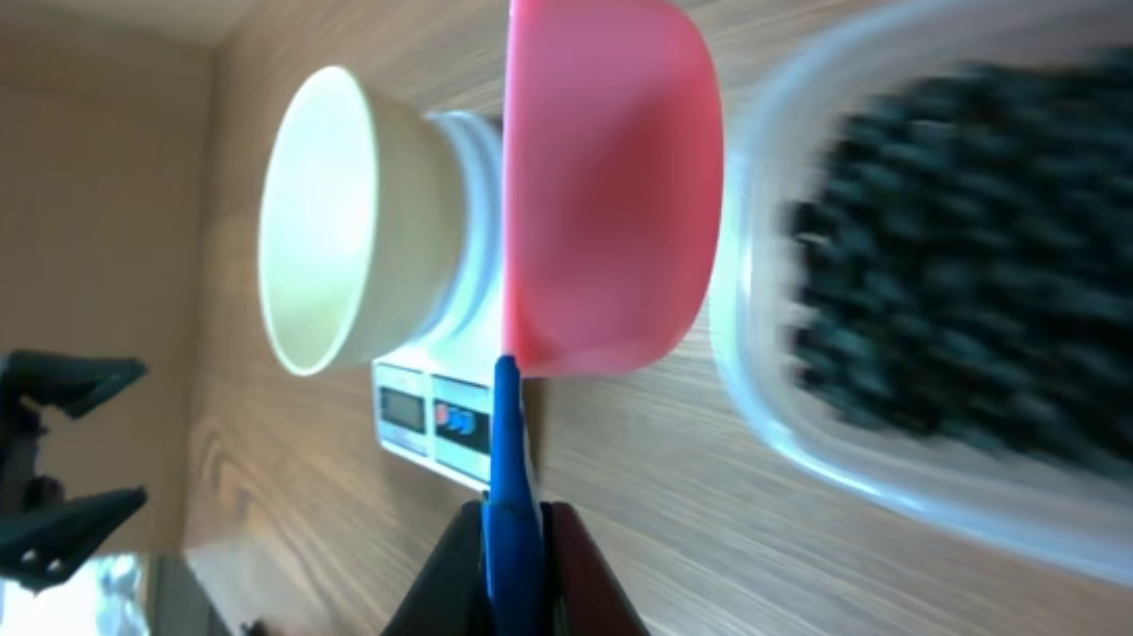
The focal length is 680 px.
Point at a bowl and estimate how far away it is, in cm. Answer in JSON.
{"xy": [331, 217], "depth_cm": 44.5}
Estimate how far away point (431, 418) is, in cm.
41.8
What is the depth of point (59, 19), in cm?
94.8
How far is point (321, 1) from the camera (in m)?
0.68
